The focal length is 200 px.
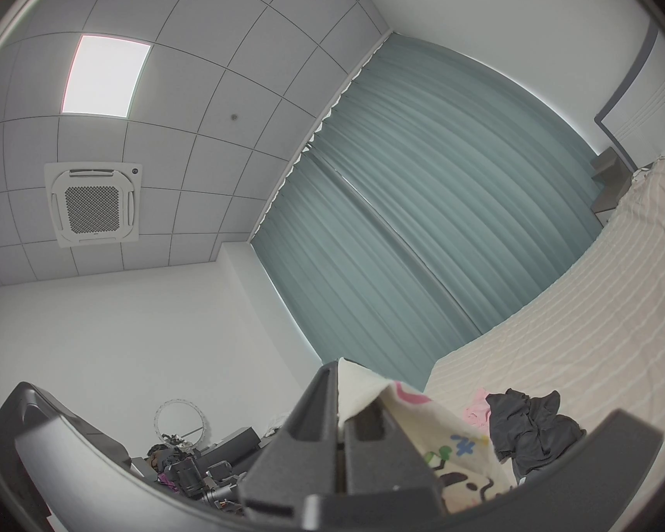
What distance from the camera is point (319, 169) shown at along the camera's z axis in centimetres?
207.5

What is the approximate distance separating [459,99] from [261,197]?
2409 millimetres

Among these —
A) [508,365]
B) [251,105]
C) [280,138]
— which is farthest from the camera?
[280,138]

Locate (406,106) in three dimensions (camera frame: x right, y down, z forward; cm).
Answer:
(66.6, -142.3, 143.1)

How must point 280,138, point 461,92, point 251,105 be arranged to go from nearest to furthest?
point 461,92 < point 251,105 < point 280,138

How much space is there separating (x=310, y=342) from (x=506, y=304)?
2122 mm

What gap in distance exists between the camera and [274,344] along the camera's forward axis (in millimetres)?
2151

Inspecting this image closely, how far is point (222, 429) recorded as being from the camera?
1.51 meters

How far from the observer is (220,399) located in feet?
5.55

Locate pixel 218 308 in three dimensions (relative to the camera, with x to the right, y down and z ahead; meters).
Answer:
(-1.481, 0.563, 2.369)

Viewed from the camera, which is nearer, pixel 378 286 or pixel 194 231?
pixel 378 286

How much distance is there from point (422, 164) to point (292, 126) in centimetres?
140.8

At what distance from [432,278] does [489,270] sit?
45.8 cm

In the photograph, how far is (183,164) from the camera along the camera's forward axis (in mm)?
1471

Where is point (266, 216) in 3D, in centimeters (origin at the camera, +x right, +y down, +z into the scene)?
(-92.3, -68.1, 268.5)

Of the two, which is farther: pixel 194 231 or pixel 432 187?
pixel 194 231

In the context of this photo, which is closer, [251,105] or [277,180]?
[251,105]

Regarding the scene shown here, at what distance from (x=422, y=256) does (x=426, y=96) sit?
1.42 meters

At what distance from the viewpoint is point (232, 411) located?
66.19 inches

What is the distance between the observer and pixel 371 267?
6.141 feet

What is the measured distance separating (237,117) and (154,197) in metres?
1.11

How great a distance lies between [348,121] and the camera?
1.79 meters

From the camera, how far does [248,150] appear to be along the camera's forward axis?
1.79 meters
